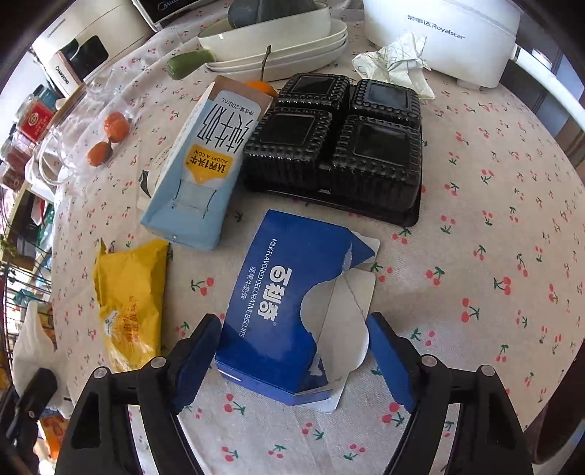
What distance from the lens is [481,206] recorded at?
4.49 inches

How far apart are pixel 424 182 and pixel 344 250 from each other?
0.265ft

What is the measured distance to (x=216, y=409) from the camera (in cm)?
11.5

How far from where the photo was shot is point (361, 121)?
0.356ft

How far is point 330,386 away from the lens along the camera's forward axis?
0.106m

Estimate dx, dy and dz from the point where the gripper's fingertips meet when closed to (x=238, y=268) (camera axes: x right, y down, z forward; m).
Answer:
(-0.036, -0.029, 0.009)

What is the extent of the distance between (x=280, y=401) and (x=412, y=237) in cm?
11.7

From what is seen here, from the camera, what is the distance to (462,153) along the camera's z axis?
0.423 ft

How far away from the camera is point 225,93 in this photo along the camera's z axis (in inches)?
4.62

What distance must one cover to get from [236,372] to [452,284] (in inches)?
4.99

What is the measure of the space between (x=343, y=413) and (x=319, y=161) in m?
0.139

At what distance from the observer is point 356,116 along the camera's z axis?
111 mm

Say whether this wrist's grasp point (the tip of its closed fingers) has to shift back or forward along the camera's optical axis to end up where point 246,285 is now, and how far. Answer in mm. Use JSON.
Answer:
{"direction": "back", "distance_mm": 20}

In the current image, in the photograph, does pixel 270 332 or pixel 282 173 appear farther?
pixel 282 173

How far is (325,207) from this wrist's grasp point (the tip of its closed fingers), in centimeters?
7.0

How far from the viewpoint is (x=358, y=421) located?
99mm

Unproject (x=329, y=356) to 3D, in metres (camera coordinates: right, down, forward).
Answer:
(0.018, 0.050, 0.104)

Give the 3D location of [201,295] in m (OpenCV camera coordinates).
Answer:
(-0.061, 0.025, 0.138)

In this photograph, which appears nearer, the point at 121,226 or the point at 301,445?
the point at 301,445

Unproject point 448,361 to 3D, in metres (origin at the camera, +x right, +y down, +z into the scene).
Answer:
(0.087, 0.059, 0.095)

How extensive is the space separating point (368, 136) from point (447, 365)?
0.443 ft

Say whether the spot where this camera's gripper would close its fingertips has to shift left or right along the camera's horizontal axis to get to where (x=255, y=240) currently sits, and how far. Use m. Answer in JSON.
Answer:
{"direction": "left", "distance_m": 0.021}

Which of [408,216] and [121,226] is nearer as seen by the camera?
[408,216]

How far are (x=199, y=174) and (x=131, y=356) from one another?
13.0 cm

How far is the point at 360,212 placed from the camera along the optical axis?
0.125 meters
